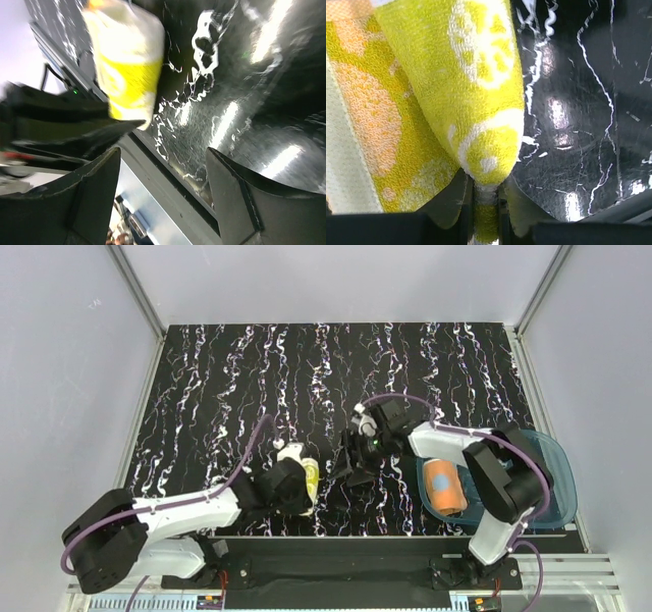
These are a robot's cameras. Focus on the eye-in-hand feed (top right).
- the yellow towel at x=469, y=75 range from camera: 0.11 m
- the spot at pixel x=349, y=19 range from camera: 0.12 m
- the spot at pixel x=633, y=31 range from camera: 0.17 m
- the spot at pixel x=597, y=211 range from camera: 0.20 m
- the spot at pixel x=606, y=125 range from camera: 0.18 m
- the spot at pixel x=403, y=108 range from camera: 0.13 m
